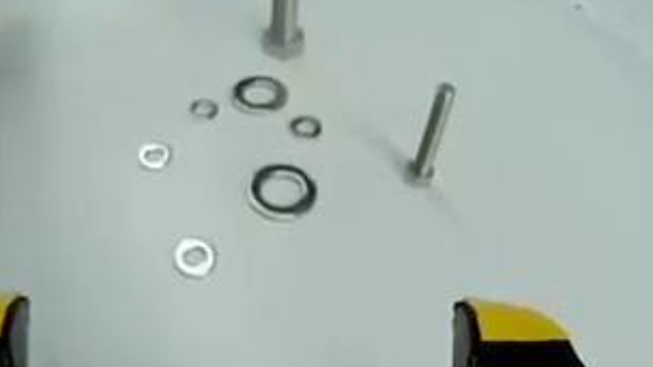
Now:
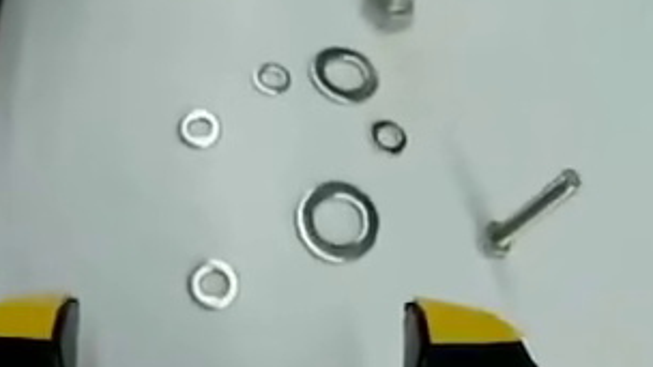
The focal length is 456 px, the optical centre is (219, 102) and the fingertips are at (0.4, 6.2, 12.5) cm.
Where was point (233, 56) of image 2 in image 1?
[168, 101]
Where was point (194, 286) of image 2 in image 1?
[178, 262]
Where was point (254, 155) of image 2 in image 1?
[202, 164]
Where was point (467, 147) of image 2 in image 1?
[373, 119]
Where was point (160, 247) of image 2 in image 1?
[144, 243]
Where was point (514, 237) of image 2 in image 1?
[430, 162]
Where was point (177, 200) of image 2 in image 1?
[149, 207]
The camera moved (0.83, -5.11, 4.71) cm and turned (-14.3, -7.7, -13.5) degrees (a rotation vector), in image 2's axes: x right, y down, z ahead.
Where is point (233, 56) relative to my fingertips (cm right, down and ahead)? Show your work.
Match in image 1: (168, 101)
Lens distortion: small
With the camera's turn undone = (168, 101) rotated by (14.3, 7.7, 13.5) degrees = (244, -19)
Shift in y = -19 - 56 = -75 px
Pixels from centre = -19 - 102 = -121 px
Depth = (focal length * move down - pixels from centre * move ahead) / shift = (456 * (-5.11) - (-121) * 4.71) / (-75) = (-2330.16 - (-569.91)) / (-75) = -1760.25 / (-75) = 23.5 cm
Right of the camera = (x - centre x) * depth / focal length = (233 - 219) * 23.5 / 456 = 0.7 cm
Down from the camera = (y - centre y) * depth / focal length = (56 - 102) * 23.5 / 456 = -2.4 cm
From the fingertips = (right, down, depth) - fingertips = (0.7, -2.4, 23.5) - (0.4, 6.2, 12.5) = (0.3, -8.6, 11.0) cm
Between the fingers? no
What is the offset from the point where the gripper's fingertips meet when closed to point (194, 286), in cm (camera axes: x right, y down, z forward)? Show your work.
Match in image 1: (178, 262)
Lens distortion: small
With the camera's turn undone = (178, 262) rotated by (14.3, 7.7, 13.5) degrees = (218, 136)
Shift in y = 136 - 286 = -150 px
Pixels from centre = 136 - 102 = 34 px
Depth = (focal length * move down - pixels from centre * move ahead) / shift = (456 * (-5.11) - 34 * 4.71) / (-150) = (-2330.16 - 160.14) / (-150) = -2490.3 / (-150) = 16.6 cm
Right of the camera: about -1.0 cm
Down from the camera: about 7.1 cm
From the fingertips = (right, down, depth) - fingertips = (-1.0, 7.1, 16.6) - (0.4, 6.2, 12.5) = (-1.4, 0.9, 4.1) cm
Between the fingers? no
